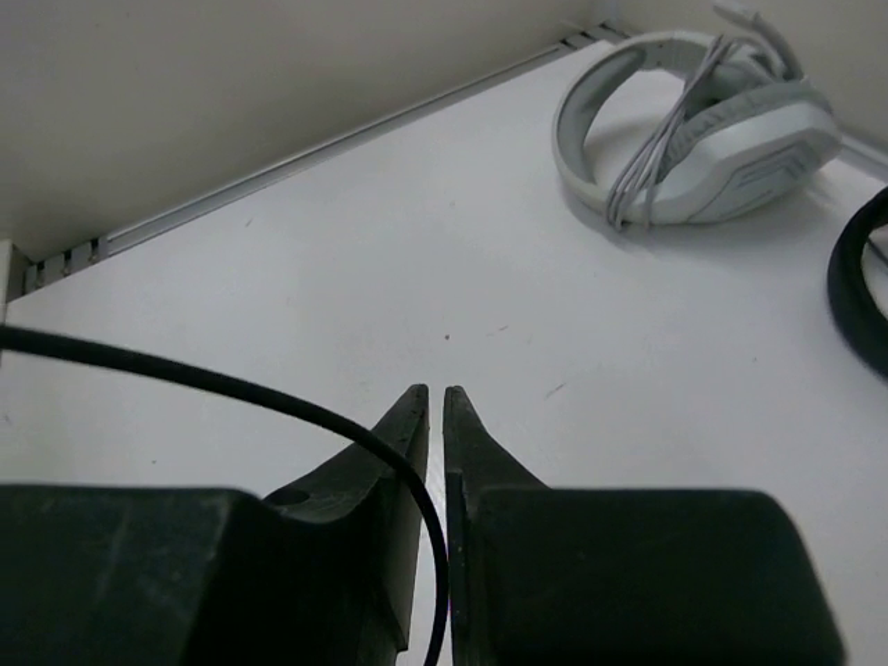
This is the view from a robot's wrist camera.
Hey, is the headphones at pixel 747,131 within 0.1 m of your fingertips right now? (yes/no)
no
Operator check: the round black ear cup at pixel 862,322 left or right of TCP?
right
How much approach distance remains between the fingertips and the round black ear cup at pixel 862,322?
12.8 cm
